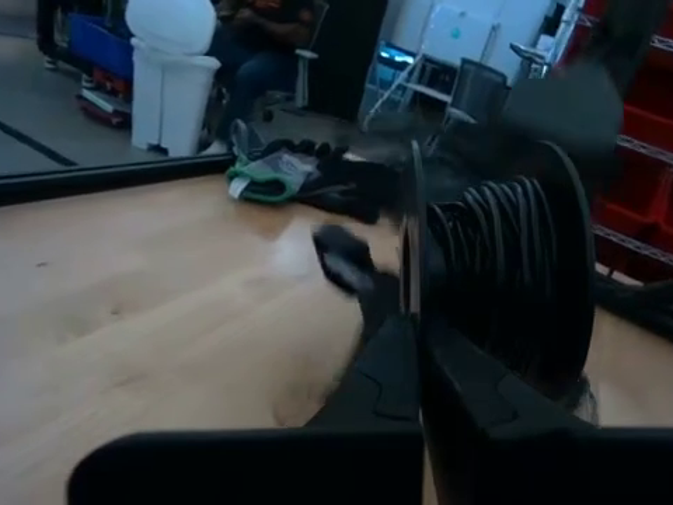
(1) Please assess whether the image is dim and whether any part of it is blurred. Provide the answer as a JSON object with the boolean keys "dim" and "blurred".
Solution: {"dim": true, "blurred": true}
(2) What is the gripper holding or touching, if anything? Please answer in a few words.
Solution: A spool of black cable
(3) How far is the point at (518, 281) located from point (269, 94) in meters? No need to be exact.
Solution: 3.1 metres
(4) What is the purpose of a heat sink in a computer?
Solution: A heat sink draws heat away from components such as the processor to prevent them from overheating.
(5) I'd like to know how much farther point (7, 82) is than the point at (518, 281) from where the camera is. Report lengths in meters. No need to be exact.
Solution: 3.1 metres
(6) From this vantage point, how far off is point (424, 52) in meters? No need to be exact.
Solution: 3.8 metres
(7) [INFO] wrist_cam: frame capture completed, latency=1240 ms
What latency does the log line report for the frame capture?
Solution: The log line reports a latency of 1240 ms.
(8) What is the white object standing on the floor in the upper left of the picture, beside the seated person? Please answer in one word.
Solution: Bin
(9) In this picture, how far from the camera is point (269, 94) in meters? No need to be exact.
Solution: 3.0 metres
